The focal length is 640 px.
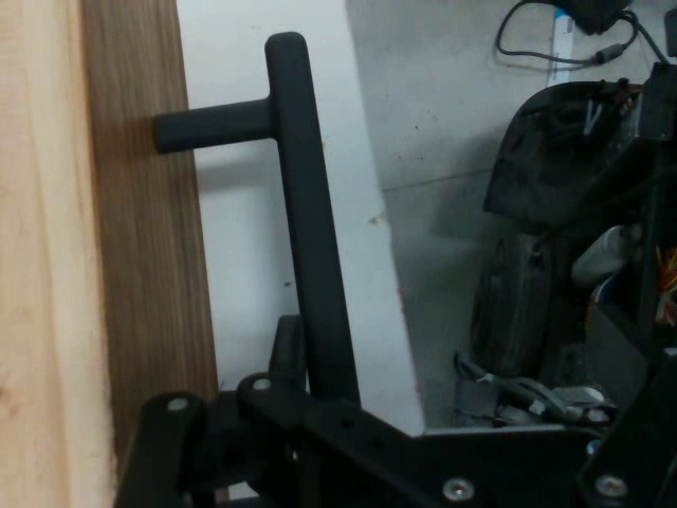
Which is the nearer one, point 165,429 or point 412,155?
point 165,429

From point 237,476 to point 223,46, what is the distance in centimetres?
21.9

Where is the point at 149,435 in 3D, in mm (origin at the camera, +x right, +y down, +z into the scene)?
(-34, 33, 116)

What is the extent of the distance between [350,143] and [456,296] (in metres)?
0.437

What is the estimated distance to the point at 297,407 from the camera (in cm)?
12.5

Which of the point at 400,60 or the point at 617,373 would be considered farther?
the point at 400,60

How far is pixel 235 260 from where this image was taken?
272 millimetres

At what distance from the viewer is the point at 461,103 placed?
728 millimetres

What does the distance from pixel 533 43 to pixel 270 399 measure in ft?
2.318

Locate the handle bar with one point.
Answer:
(308,212)

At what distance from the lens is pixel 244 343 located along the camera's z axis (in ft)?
0.864

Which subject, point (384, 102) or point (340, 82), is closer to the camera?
point (340, 82)

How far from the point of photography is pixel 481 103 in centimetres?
72.6

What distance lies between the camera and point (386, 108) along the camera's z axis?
28.77 inches

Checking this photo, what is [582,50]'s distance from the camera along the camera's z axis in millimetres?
723

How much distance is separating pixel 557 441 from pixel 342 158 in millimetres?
185

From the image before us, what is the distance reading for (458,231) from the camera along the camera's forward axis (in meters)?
0.706

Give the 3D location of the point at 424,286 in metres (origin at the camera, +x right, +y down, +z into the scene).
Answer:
(0.093, 0.036, 0.694)
